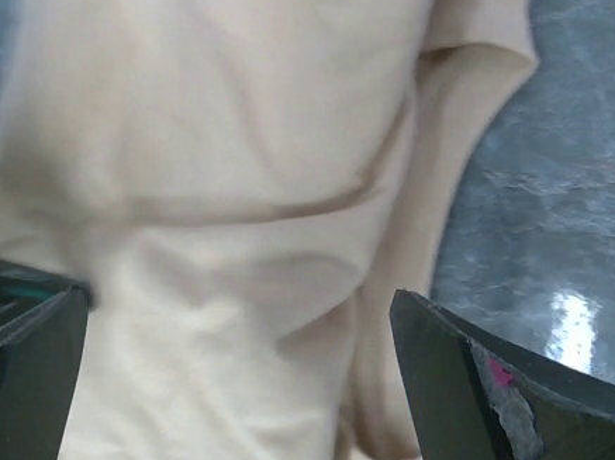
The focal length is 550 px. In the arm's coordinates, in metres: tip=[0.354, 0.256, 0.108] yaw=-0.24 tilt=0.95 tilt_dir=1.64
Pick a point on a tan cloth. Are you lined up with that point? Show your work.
Tan cloth: at (249, 100)
Where the gripper would land if it went straight down: (296, 290)
Gap right in the image ≈ -0.022 m
Gap up in the image ≈ 0.073 m
Image right, in the arm's axes = (cos(yaw), sin(yaw)) = (cos(-0.24), sin(-0.24)) = (0.971, -0.238)
Image up, in the arm's axes = (-sin(yaw), cos(yaw)) = (0.238, 0.971)
Move = gap right * image right + gap up * image up = -0.022 * (0.971, -0.238) + 0.073 * (0.238, 0.971) = (-0.004, 0.076) m
New position = tip + move = (0.354, 0.256) + (-0.004, 0.076) = (0.350, 0.332) m
Length of the move = sqrt((-0.004)^2 + 0.076^2) = 0.076 m
Lined up (within 0.02 m)? 0.076 >= 0.02, so no
